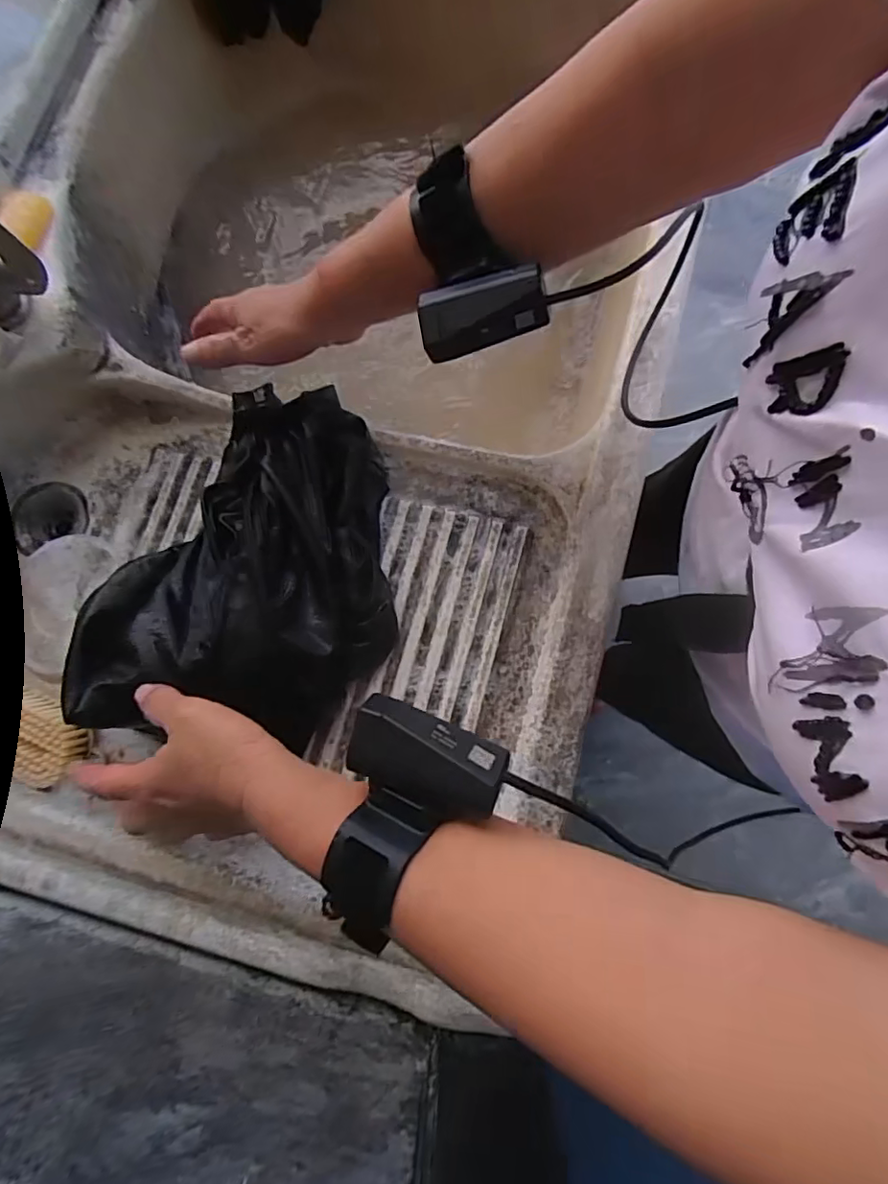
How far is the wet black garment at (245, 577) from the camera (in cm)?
41.2
